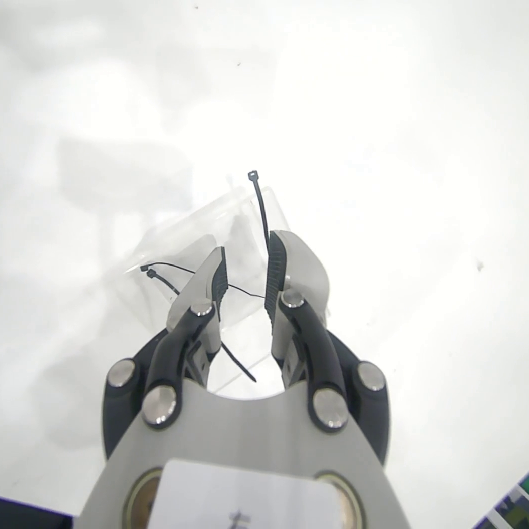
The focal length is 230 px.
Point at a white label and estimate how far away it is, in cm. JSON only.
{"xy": [197, 495], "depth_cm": 4.4}
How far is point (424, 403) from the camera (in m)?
0.25
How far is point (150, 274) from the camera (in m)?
0.15
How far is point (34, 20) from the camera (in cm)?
10.8
